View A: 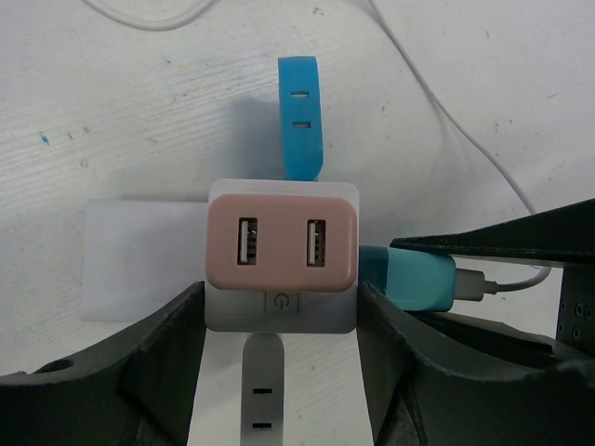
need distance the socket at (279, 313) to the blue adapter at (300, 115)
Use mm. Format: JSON {"result_mm": 75}
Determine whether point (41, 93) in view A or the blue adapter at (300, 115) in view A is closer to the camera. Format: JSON {"result": "blue adapter at (300, 115) in view A"}
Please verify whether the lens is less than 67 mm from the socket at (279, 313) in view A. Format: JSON {"result": false}
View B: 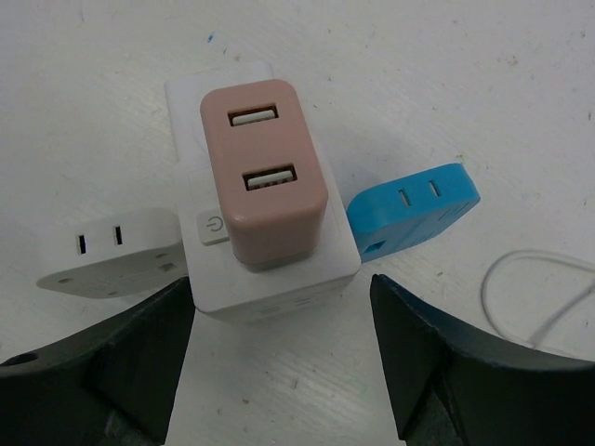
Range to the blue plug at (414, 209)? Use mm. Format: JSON {"result_mm": 134}
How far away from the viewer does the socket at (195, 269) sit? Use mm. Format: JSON {"result_mm": 121}
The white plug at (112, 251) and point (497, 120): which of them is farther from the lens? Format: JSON {"result": "point (497, 120)"}
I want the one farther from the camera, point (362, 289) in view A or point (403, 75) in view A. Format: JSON {"result": "point (403, 75) in view A"}
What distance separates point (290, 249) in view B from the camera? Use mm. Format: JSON {"result_mm": 107}
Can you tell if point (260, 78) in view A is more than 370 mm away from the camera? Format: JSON {"result": false}
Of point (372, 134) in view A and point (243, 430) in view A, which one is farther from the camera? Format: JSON {"result": "point (372, 134) in view A"}
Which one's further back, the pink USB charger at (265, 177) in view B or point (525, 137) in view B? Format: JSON {"result": "point (525, 137) in view B"}
